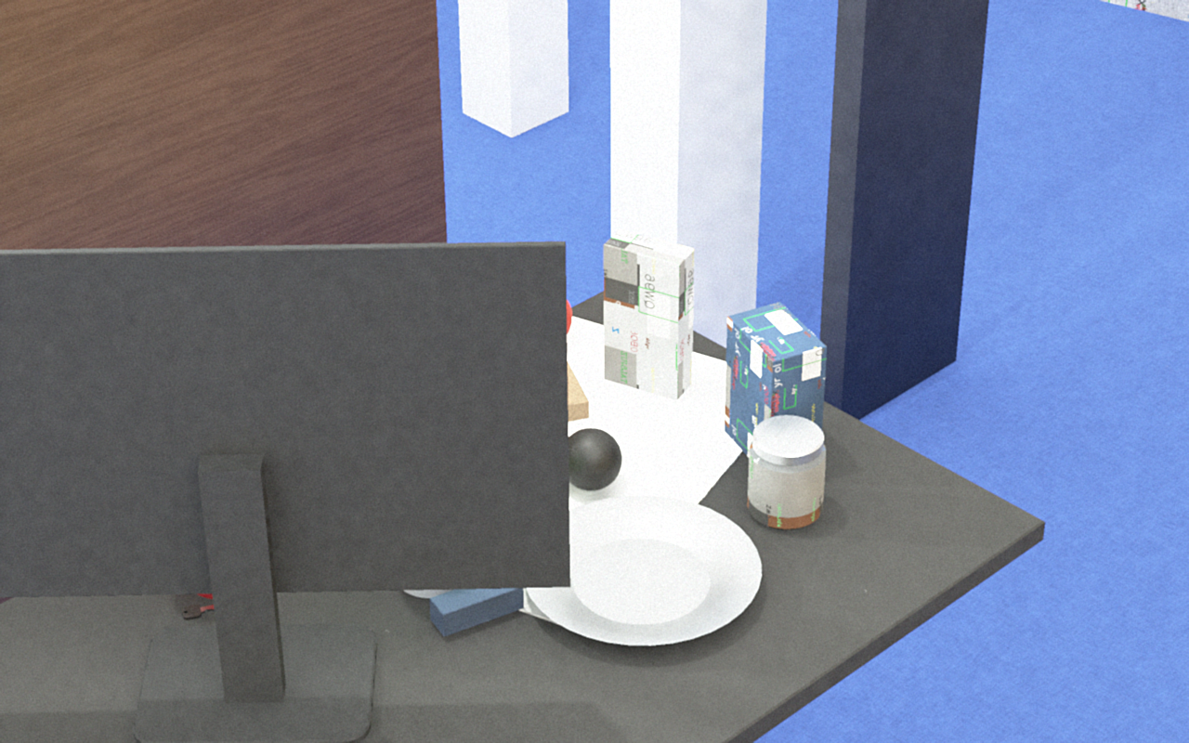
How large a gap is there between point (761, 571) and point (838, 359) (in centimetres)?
150.0

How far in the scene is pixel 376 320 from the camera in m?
2.123

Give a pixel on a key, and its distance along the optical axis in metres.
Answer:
(195, 611), 2.449 metres

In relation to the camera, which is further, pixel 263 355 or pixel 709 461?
pixel 709 461

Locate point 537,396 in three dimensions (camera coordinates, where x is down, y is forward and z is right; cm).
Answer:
(2.2, 217.0, -5.0)

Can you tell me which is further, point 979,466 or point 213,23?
point 979,466

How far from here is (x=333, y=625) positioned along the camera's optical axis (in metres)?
2.420

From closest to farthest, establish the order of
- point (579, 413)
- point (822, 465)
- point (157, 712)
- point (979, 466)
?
point (157, 712) < point (822, 465) < point (579, 413) < point (979, 466)

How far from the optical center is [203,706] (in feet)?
7.622

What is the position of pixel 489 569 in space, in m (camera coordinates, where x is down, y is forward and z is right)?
(0.182, 2.278, -0.097)

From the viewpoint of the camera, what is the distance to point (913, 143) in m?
3.809

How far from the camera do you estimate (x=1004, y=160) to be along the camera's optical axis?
4745mm

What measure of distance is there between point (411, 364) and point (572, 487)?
19.83 inches

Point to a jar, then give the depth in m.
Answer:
(786, 473), 2.510 m

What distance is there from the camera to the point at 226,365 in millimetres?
2145

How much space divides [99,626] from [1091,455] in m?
1.985

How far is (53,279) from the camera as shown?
209.2 centimetres

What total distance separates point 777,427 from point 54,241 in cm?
83.4

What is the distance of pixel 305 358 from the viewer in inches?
84.35
